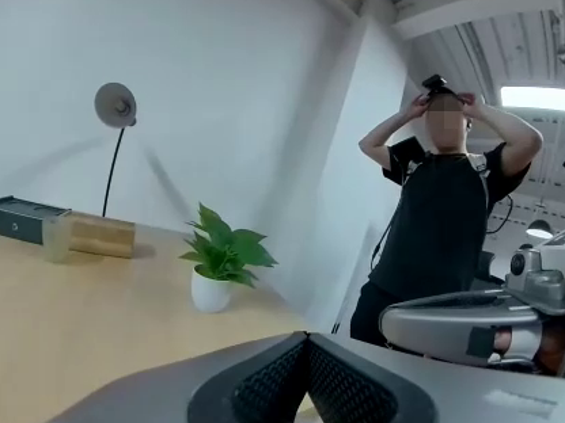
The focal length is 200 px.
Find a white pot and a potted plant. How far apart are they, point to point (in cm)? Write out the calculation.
White pot: at (211, 294), depth ≈ 37.7 cm
Potted plant: at (223, 254), depth ≈ 37.3 cm
Difference in the image plane ≈ 8.7 cm
Depth difference = 37.7 - 37.3 = 0.4 cm
Distance = sqrt(difference in the image plane^2 + depth difference^2) = sqrt(8.7^2 + 0.4^2) = 8.7 cm
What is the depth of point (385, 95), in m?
1.207
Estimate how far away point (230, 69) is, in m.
0.875
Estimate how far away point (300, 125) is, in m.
1.182
